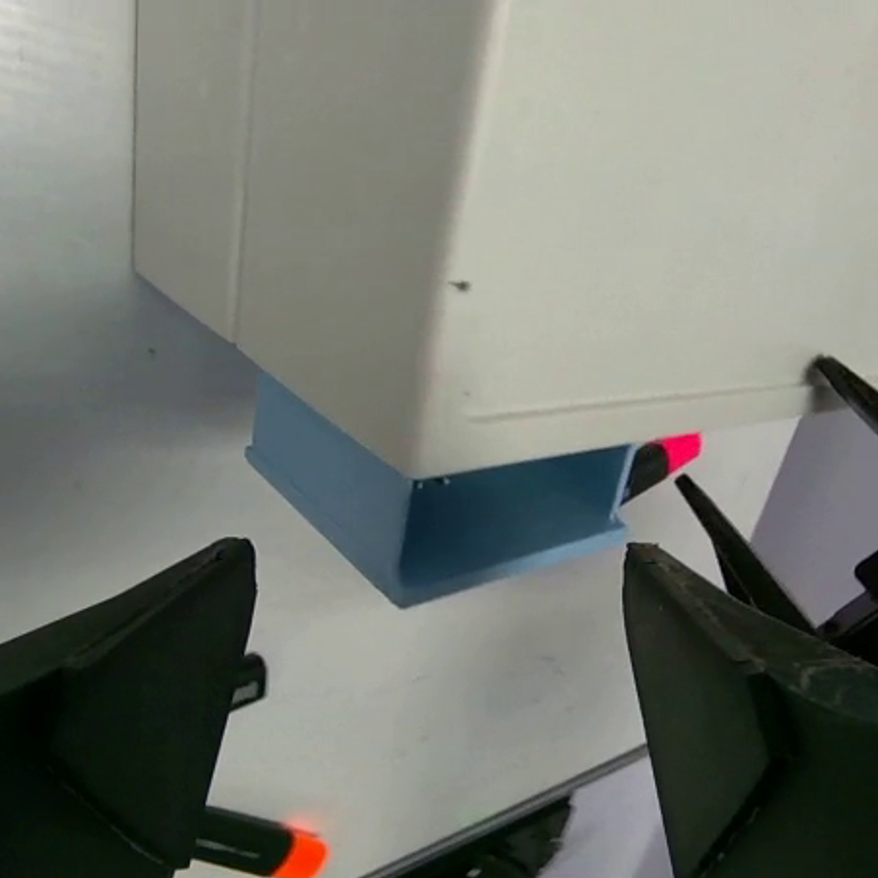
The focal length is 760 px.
- axial distance tip to the box @ (594,194): 4.7cm
- TCP lateral offset to the box @ (594,194): 2.9cm right
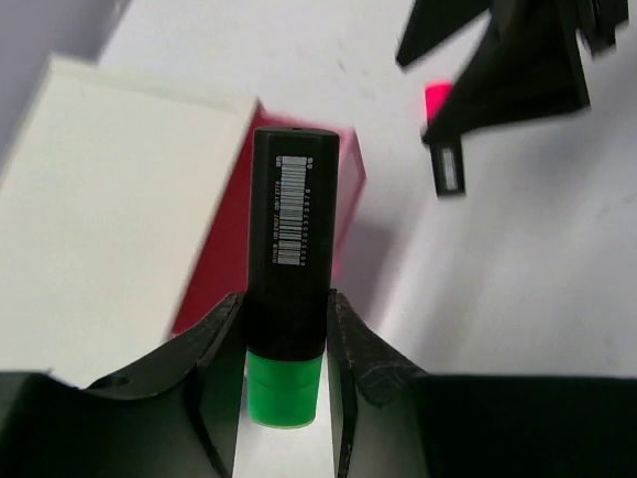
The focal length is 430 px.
- axial distance tip to the white drawer box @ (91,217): 10.9cm
- TCP lateral offset to the white drawer box: 13.0cm left
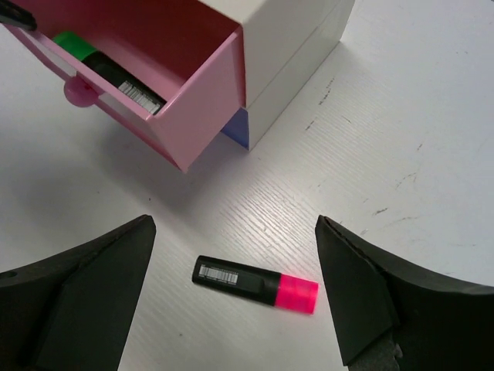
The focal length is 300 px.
- axial distance tip to the pink-capped highlighter @ (255,282): 1.7cm
- TCP lateral offset to the pink-capped highlighter @ (255,282): 1.3cm right
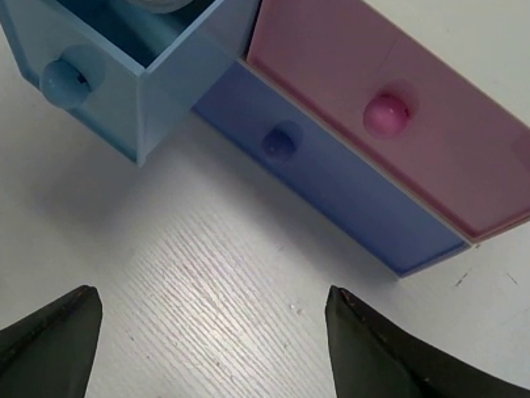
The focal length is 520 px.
- axial distance tip to the pulled-out light-blue drawer @ (109,78): 8.1cm
- TCP lateral offset to the pulled-out light-blue drawer @ (109,78): 3.9cm left
